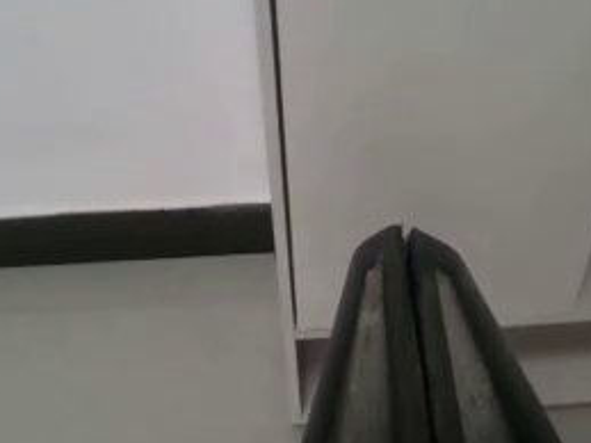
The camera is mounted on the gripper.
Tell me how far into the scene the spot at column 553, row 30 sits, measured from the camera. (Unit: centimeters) 44.0 cm.
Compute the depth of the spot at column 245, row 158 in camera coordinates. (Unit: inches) 30.7 in.
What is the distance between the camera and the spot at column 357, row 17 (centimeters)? 43.0 cm.
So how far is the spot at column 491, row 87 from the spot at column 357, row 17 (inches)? 3.9 in.
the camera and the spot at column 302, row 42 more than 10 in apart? Yep.
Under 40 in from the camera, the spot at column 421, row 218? Yep.
